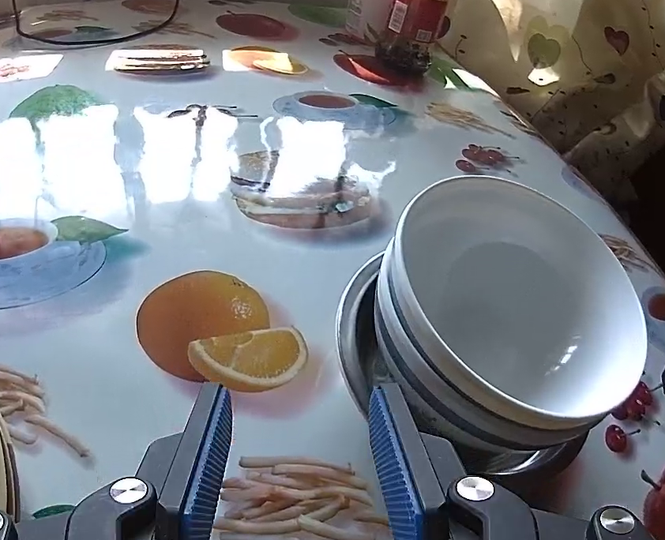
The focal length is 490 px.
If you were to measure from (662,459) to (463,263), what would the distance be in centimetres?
19.1

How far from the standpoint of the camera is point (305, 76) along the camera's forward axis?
43.7cm

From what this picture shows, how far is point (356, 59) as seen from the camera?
0.503 m

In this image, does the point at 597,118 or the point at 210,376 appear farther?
the point at 597,118

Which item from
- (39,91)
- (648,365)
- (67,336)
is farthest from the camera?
(39,91)

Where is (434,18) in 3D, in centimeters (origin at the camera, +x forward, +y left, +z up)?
(45.6, -11.2, 26.4)

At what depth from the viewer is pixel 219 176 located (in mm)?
301

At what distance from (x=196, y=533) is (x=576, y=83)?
0.730 m

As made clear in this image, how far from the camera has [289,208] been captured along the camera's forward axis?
0.972 ft

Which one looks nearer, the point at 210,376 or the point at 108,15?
the point at 210,376

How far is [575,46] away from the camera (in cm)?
59.1

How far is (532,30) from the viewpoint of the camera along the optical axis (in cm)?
57.3

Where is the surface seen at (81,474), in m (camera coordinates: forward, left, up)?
(0.160, 0.097, -0.081)

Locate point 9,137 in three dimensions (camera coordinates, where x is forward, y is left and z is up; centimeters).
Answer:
(28.1, 22.8, 9.6)

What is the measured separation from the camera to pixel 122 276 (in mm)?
229

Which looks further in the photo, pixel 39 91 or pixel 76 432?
pixel 39 91

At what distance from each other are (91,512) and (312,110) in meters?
0.369

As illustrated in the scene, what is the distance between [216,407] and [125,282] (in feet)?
0.480

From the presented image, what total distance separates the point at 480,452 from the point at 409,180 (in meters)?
0.234

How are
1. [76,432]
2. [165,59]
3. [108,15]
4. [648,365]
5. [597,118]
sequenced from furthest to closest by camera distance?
[597,118]
[108,15]
[165,59]
[648,365]
[76,432]

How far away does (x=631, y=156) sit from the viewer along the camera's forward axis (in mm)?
606

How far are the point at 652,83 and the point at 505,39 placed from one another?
244mm

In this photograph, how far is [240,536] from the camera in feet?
0.532
